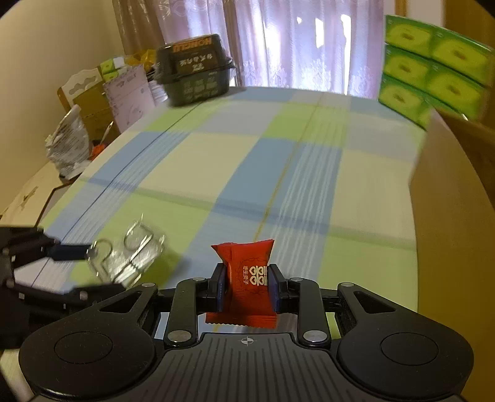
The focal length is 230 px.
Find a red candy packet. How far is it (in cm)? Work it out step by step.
Pixel: (244, 284)
Edge pixels: (241, 243), (241, 325)
Size in the image = 325 − 243 = 82 px
Physical size ≈ 5.1 cm
Distance from the camera = focal length × physical size / size in the image = 230 × 5.1 / 82 = 14.3 cm
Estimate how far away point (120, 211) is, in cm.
30.6
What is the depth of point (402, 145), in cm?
34.2
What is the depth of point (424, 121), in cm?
36.4
